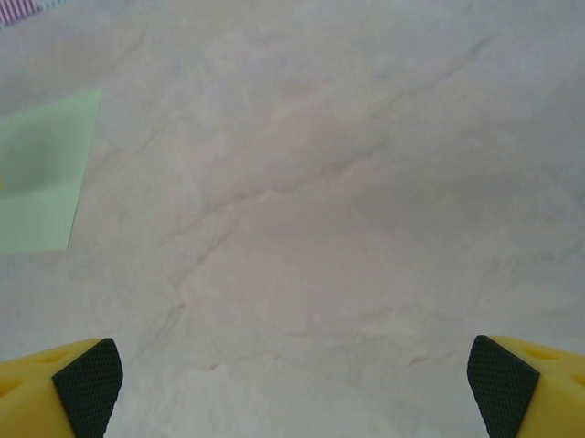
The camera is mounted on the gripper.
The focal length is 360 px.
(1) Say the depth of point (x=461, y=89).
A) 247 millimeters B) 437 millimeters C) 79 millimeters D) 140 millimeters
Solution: A) 247 millimeters
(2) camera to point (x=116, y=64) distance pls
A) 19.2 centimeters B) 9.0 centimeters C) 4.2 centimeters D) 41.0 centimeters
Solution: D) 41.0 centimeters
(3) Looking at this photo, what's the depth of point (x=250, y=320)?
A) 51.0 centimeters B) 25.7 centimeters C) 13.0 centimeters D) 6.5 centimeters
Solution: B) 25.7 centimeters
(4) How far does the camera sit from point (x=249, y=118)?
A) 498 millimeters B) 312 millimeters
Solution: B) 312 millimeters
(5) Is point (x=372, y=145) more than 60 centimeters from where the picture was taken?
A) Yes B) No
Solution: B) No
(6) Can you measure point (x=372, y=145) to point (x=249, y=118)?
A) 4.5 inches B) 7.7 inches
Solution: A) 4.5 inches
